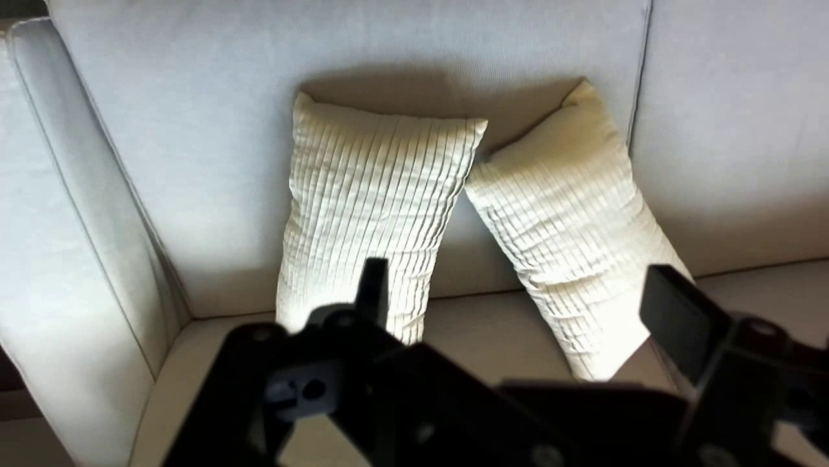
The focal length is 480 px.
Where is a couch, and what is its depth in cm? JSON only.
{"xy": [151, 85], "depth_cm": 71.8}
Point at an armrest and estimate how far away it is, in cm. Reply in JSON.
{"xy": [93, 310], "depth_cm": 76.9}
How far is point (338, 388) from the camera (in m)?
0.117
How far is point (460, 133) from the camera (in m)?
0.692
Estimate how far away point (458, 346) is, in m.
0.866
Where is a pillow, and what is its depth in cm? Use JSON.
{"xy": [562, 209], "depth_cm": 69.8}
